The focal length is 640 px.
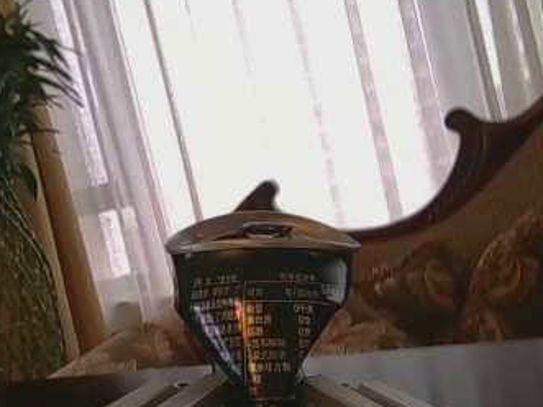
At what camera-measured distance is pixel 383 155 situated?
2289 millimetres

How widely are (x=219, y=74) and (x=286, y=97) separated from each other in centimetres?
28.2

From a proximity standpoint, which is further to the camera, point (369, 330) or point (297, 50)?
point (297, 50)

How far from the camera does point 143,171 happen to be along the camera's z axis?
8.639 feet

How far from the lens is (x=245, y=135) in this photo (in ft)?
8.009

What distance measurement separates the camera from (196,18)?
2.443 meters

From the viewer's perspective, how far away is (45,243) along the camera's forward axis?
2.575 m

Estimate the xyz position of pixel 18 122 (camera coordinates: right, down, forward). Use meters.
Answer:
(-0.836, -0.270, 2.072)

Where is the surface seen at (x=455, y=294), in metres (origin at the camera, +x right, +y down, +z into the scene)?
(0.410, 0.205, 1.468)

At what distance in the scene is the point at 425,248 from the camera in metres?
1.523

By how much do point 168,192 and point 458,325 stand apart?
57.42 inches

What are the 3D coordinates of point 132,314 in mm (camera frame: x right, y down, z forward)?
(-609, 483, 2757)

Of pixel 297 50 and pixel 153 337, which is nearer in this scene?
pixel 153 337

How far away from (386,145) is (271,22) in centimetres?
61.0

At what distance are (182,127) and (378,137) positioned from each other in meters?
0.763

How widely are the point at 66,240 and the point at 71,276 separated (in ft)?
0.518

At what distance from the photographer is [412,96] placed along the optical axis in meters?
2.229

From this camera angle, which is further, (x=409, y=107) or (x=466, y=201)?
(x=409, y=107)

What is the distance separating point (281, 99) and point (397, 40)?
17.88 inches

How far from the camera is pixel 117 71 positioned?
2.604 m

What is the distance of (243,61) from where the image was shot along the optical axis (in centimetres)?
240.6
